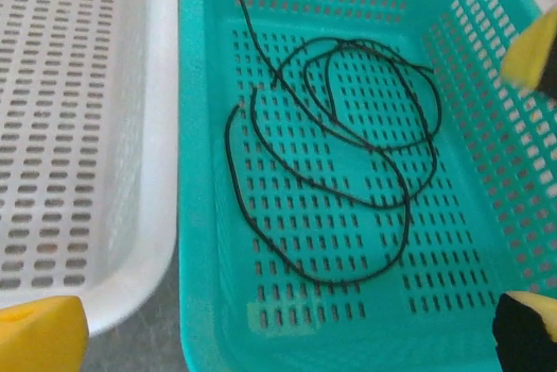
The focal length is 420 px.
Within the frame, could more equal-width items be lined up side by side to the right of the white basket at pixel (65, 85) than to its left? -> yes
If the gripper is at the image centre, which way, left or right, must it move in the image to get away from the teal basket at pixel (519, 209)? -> left
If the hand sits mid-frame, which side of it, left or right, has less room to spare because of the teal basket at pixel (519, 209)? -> right
